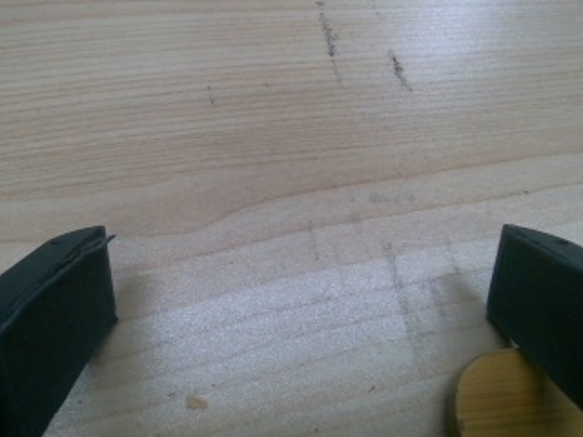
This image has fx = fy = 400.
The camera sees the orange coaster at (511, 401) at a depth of 8 centimeters.
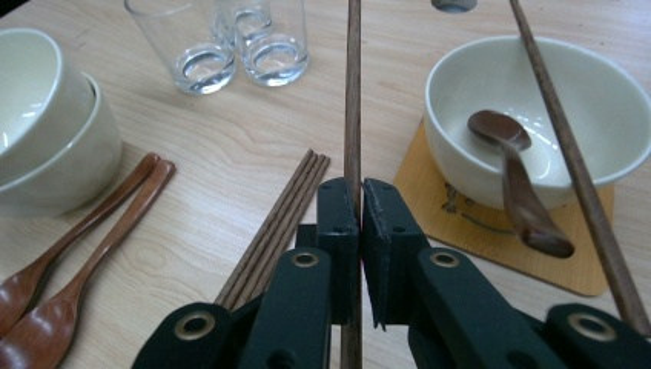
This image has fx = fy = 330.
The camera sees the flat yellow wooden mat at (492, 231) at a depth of 22 centimeters.
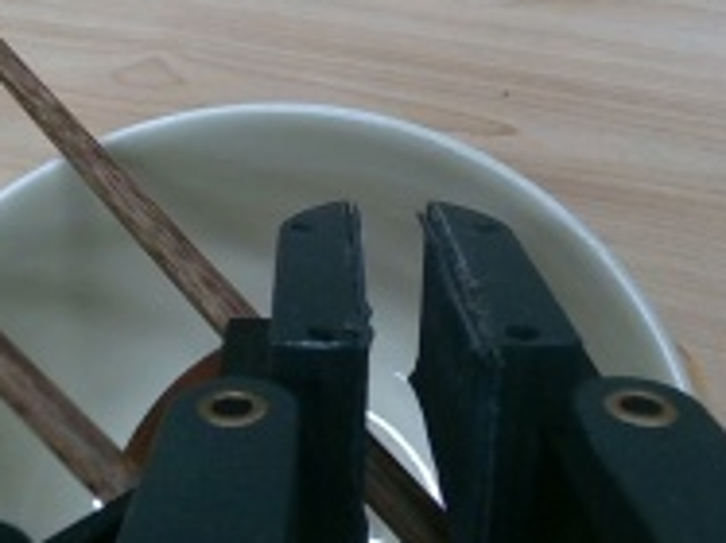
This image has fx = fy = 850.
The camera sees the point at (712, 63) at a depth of 23 centimeters.
